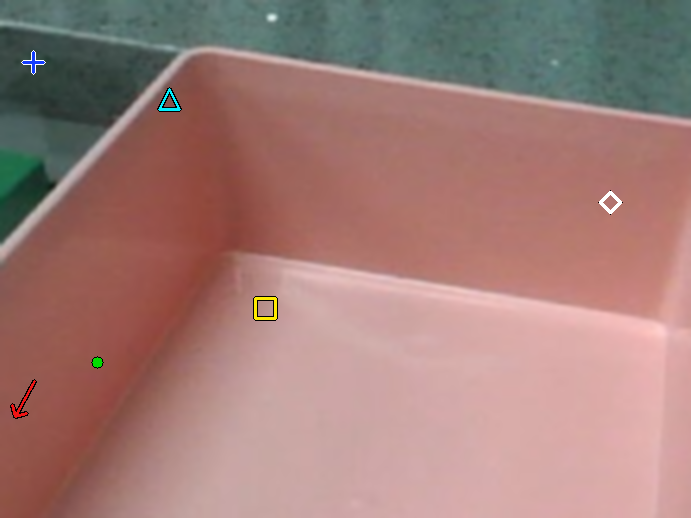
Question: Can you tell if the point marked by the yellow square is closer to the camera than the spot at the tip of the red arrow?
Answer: no

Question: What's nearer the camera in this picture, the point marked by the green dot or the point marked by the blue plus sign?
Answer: point marked by the green dot

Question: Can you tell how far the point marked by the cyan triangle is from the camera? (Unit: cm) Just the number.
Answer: 49.7

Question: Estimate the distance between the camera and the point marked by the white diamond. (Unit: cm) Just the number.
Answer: 49.8

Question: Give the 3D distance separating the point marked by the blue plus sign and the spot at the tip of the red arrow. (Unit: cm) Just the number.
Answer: 22.1

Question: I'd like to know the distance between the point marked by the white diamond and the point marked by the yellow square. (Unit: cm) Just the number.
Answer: 16.3

